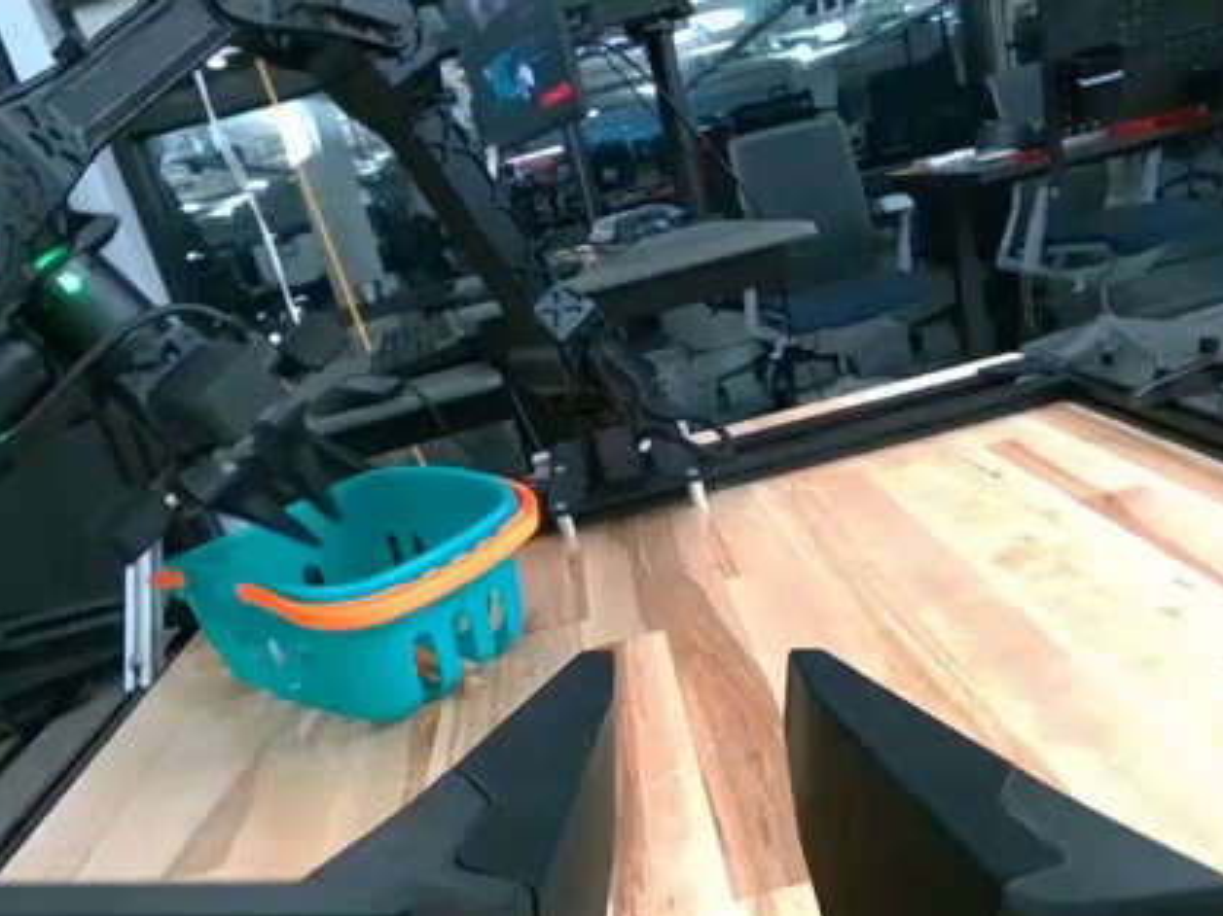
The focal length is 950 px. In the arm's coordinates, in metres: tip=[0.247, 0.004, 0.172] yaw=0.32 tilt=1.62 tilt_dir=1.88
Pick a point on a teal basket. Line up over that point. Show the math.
Teal basket: at (328, 631)
Spot straight below the gripper: below the image
Error right in the image ≈ -0.192 m
Error up in the image ≈ 0.345 m
Image right, in the arm's axes = (cos(yaw), sin(yaw)) = (cos(0.32), sin(0.32)) = (0.949, 0.315)
Image up, in the arm's axes = (-sin(yaw), cos(yaw)) = (-0.315, 0.949)
Move = error right × image right + error up × image up = -0.192 × (0.949, 0.315) + 0.345 × (-0.315, 0.949) = (-0.291, 0.267) m
Target = tip + move = (0.247, 0.004) + (-0.291, 0.267) = (-0.044, 0.271) m
Distance to move = √((-0.291)² + 0.267²) = 0.395 m
Lined up before moving (within 0.02 m)? 0.395 ≥ 0.02, so no
